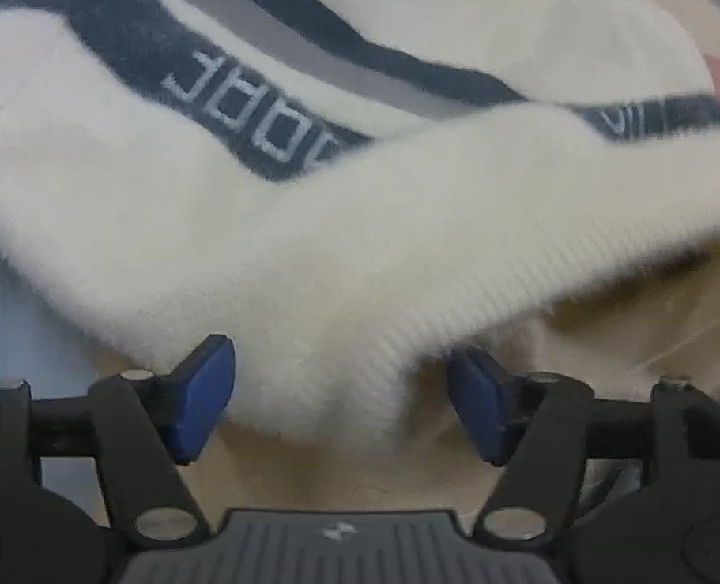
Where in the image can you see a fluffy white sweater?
[154,158]

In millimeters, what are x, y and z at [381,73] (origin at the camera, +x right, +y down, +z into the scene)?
(13, -130, 339)

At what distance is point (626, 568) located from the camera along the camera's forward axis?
0.057 meters

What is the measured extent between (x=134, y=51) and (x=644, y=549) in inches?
10.32

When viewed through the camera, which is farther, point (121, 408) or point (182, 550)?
point (121, 408)

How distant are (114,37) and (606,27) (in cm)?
39.3

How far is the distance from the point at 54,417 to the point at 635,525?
0.086 meters

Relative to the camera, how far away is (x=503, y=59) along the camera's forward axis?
0.384 m

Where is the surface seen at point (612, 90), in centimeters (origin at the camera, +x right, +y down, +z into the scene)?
(20.2, -15.4, 42.3)

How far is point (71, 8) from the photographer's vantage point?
0.733 feet

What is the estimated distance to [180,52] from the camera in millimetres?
253

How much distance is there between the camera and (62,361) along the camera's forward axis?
8.11 inches

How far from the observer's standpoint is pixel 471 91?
35.8 centimetres

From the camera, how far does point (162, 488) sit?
0.071 metres

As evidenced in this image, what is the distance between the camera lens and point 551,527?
0.215ft

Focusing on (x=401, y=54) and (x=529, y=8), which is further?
(x=529, y=8)

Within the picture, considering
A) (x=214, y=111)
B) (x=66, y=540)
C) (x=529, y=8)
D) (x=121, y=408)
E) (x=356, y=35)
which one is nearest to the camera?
(x=66, y=540)
